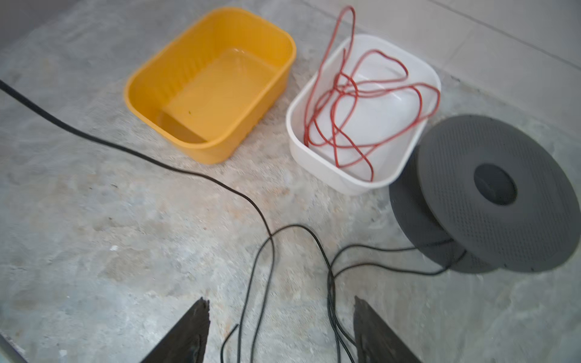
> When the gripper slides sideways to push the grey perforated spool @ column 521, row 235, which side of the gripper leads, right or left, from the camera's view?
Right.
> To separate the grey perforated spool @ column 521, row 235 from the gripper, is it good advice to move the grey perforated spool @ column 521, row 235 toward the camera image's left?
No.
